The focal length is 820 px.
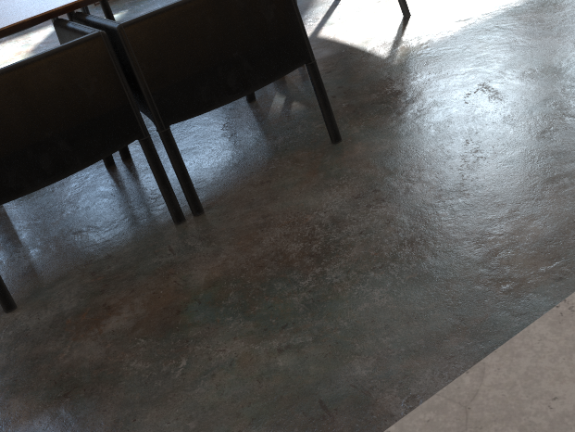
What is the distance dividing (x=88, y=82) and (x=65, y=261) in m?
0.67

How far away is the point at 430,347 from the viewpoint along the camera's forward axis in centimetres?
223

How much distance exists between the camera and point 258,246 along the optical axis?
286cm

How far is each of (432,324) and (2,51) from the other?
167 inches

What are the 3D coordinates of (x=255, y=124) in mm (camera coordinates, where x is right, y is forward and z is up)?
(-144, 3705, 410)

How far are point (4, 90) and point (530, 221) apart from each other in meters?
1.76

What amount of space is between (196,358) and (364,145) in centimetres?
125

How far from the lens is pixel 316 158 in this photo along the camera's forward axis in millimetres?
3304

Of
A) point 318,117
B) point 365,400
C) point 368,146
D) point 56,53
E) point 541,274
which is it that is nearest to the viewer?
point 365,400

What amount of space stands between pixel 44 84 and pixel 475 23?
2278mm

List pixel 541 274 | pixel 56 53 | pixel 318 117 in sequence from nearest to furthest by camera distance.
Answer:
pixel 541 274, pixel 56 53, pixel 318 117

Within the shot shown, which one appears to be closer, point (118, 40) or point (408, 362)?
point (408, 362)

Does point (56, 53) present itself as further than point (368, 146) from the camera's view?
No

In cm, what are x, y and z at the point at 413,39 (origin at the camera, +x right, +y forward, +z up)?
(64, 414, 90)

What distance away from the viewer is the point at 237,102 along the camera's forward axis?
396 centimetres

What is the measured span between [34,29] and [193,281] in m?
3.74

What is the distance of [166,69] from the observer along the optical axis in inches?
117

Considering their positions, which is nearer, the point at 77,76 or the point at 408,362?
the point at 408,362

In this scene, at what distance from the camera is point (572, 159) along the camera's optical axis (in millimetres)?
2842

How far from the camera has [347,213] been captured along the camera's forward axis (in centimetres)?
290

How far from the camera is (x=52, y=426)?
7.68 feet

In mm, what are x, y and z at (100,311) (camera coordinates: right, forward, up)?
(-610, 2760, -310)

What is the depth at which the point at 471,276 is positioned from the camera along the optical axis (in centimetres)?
244
